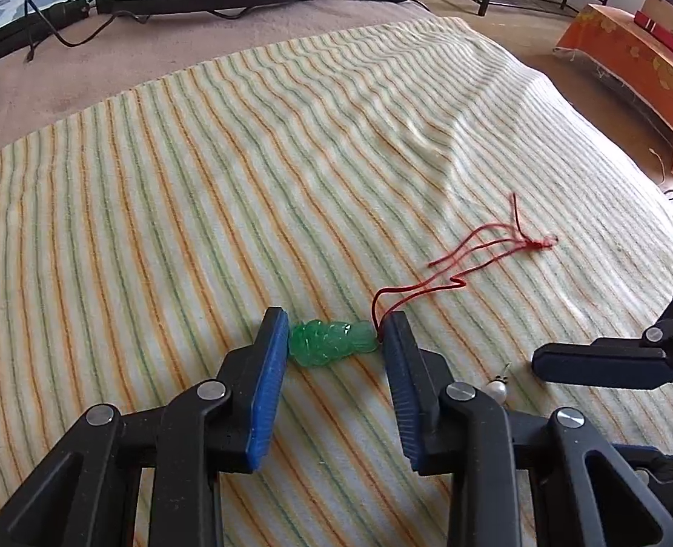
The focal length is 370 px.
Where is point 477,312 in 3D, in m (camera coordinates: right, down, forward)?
(0.054, 0.016, 0.138)

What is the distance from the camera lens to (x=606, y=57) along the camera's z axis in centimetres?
96.3

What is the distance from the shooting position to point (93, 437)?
0.061 metres

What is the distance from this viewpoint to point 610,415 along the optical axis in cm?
11.9

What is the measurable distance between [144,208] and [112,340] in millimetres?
59

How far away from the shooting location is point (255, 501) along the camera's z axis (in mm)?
95

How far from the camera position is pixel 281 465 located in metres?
0.102

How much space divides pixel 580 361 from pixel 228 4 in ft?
1.113

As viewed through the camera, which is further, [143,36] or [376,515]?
[143,36]

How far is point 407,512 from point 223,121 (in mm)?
188

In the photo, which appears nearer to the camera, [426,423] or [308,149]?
[426,423]

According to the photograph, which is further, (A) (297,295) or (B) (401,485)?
(A) (297,295)

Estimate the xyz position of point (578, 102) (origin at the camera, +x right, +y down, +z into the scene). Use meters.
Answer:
(0.810, -0.536, 0.952)

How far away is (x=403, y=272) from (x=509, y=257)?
0.053 m

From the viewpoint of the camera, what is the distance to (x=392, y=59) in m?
0.221

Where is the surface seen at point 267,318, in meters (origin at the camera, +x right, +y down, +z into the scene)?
(-0.021, 0.014, 0.115)

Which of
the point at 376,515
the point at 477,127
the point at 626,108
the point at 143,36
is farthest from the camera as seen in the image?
the point at 626,108

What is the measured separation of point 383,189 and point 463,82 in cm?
13.5

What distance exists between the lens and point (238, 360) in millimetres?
96

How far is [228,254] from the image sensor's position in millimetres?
136

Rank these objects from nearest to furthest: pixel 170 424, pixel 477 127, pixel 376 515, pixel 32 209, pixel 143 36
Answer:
pixel 170 424, pixel 376 515, pixel 32 209, pixel 477 127, pixel 143 36

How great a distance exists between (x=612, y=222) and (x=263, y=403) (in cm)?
21.5

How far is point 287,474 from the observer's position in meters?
0.101
